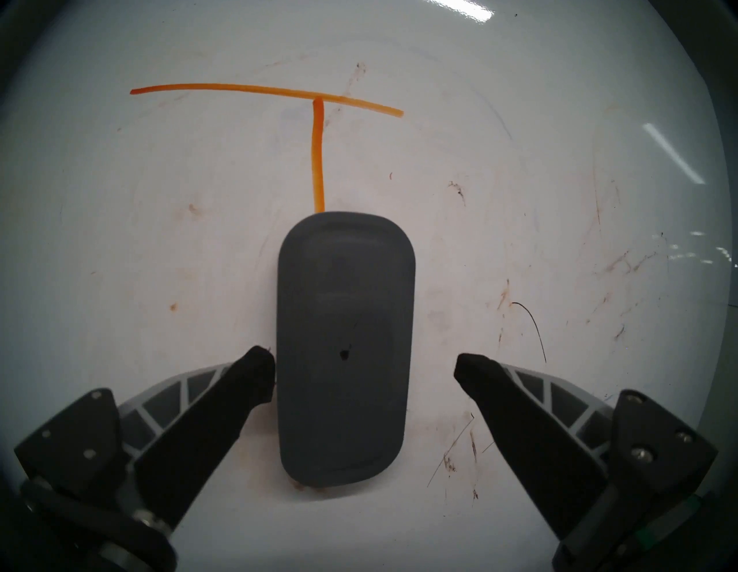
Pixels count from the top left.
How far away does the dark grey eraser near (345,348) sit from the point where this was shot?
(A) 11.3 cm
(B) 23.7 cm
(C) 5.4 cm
(A) 11.3 cm
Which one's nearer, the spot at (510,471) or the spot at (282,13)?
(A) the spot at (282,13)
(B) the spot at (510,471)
(A) the spot at (282,13)
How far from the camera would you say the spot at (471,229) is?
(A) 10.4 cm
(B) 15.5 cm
(B) 15.5 cm
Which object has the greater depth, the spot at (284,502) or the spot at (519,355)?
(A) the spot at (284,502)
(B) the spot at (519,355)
(B) the spot at (519,355)
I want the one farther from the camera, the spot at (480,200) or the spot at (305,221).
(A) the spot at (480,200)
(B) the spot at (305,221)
(A) the spot at (480,200)
